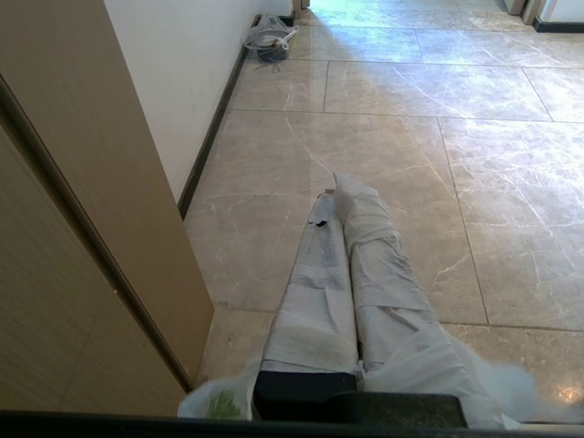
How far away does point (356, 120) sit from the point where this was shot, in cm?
~139.7 centimetres
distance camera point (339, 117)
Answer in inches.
~55.9 inches
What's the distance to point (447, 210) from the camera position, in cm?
~108.3 centimetres
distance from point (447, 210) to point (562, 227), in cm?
~30.2 centimetres
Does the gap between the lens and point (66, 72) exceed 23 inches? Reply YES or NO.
NO
